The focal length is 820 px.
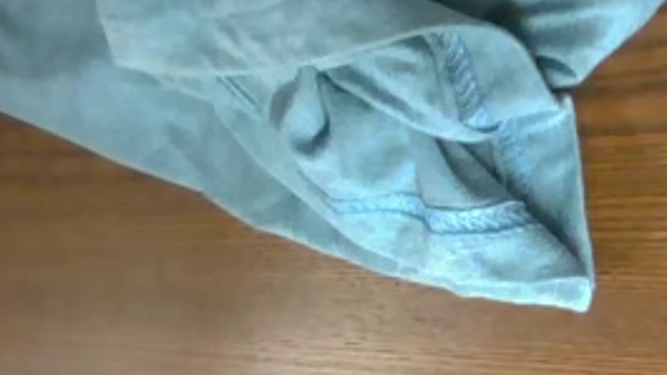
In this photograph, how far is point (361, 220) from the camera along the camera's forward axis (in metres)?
0.219

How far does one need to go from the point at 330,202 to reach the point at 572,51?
0.255 ft

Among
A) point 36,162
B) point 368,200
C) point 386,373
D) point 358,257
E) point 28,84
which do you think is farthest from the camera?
point 36,162

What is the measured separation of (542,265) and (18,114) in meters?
0.211

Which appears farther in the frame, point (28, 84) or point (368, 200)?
point (28, 84)

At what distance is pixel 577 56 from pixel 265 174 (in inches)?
4.25

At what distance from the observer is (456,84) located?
184mm

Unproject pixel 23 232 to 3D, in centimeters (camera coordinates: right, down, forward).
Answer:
(-12.2, 1.8, 34.8)

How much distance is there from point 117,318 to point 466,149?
185mm

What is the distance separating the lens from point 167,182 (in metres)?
0.291

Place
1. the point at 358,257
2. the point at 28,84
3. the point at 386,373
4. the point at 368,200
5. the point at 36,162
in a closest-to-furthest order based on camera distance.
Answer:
the point at 368,200
the point at 358,257
the point at 386,373
the point at 28,84
the point at 36,162

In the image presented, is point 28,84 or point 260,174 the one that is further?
point 28,84

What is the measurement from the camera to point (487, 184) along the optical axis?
0.647ft

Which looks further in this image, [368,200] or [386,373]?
[386,373]

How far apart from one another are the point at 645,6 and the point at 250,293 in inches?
6.67

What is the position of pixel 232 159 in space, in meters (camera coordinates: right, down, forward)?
(-0.030, -0.009, 0.260)

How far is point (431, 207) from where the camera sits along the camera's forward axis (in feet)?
0.651

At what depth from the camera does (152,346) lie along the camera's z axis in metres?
0.326

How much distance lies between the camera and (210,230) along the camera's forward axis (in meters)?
0.287

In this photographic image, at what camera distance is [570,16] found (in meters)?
0.171

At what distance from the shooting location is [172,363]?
322 millimetres

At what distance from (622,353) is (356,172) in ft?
0.284

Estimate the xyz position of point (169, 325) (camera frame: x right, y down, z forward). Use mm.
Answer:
(-59, 51, 316)
